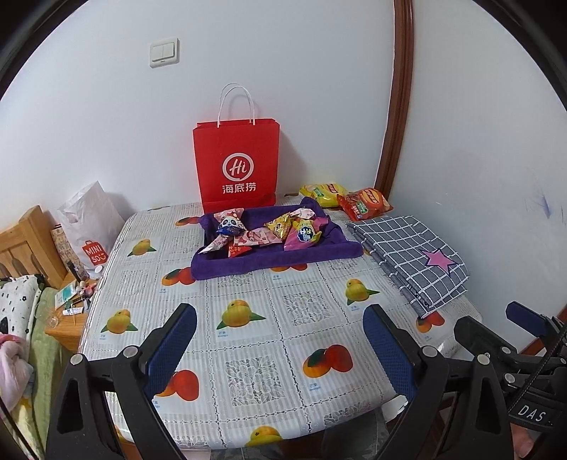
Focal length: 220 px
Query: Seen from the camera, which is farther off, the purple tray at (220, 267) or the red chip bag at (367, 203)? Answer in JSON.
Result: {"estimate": "red chip bag"}
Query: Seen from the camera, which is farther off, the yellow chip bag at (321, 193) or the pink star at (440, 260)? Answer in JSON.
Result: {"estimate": "yellow chip bag"}
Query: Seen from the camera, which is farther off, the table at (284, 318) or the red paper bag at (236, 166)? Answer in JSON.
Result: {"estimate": "red paper bag"}
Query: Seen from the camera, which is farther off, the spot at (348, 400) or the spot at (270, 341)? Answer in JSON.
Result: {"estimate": "spot at (270, 341)"}
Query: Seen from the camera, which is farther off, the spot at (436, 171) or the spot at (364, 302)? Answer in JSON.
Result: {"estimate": "spot at (436, 171)"}
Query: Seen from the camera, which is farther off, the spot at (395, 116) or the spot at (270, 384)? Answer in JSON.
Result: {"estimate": "spot at (395, 116)"}
